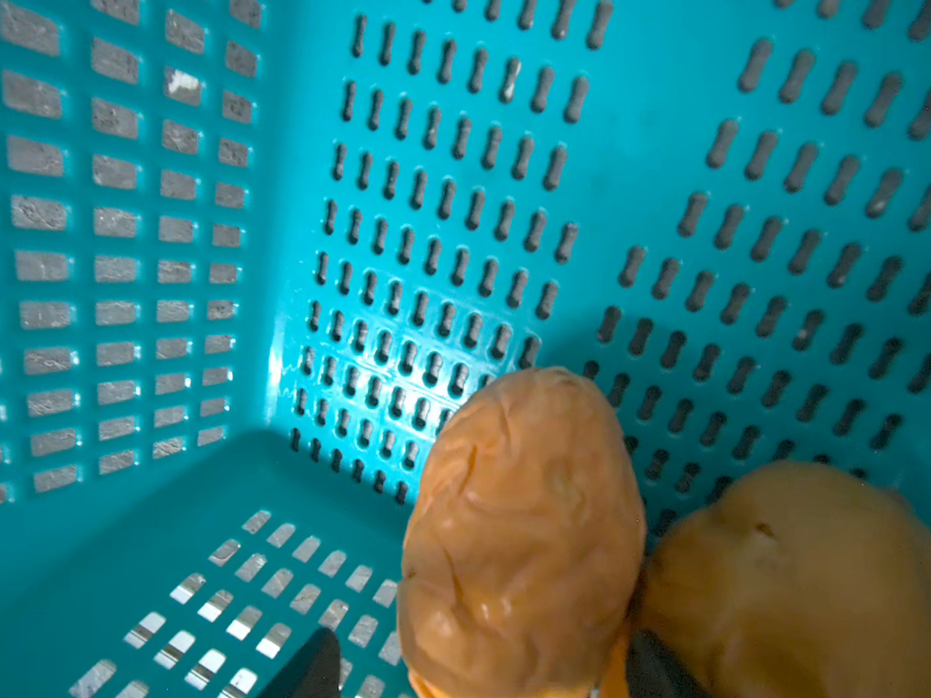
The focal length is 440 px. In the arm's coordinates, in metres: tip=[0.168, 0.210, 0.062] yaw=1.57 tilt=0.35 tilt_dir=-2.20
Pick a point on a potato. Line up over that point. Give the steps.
Potato: at (524, 542)
Spot straight below the gripper: (493, 649)
Gap right in the picture ~ 0.005 m
Gap up in the picture ~ 0.023 m
Picture right, in the arm's axes = (cos(yaw), sin(yaw)) = (cos(1.57), sin(1.57)) = (0.001, 1.000)
Picture up, in the arm's axes = (-sin(yaw), cos(yaw)) = (-1.000, 0.001)
Move = gap right * picture right + gap up * picture up = 0.005 * (0.001, 1.000) + 0.023 * (-1.000, 0.001) = (-0.023, 0.005) m
Target = tip + move = (0.168, 0.210) + (-0.023, 0.005) = (0.145, 0.215) m
Distance to move = sqrt((-0.023)**2 + 0.005**2) = 0.024 m
Lined up to begin with (within 0.02 m)? 0.024 >= 0.02, so no
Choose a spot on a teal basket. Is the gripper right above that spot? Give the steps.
Teal basket: at (238, 223)
Spot straight below the gripper: (493, 649)
Gap right in the picture ~ -0.089 m
Gap up in the picture ~ 0.085 m
Picture right, in the arm's axes = (cos(yaw), sin(yaw)) = (cos(1.57), sin(1.57)) = (0.001, 1.000)
Picture up, in the arm's axes = (-sin(yaw), cos(yaw)) = (-1.000, 0.001)
Move = gap right * picture right + gap up * picture up = -0.089 * (0.001, 1.000) + 0.085 * (-1.000, 0.001) = (-0.085, -0.089) m
Target = tip + move = (0.168, 0.210) + (-0.085, -0.089) = (0.083, 0.121) m
Distance to move = sqrt((-0.085)**2 + (-0.089)**2) = 0.123 m
Lined up (within 0.02 m)? 0.123 >= 0.02, so no
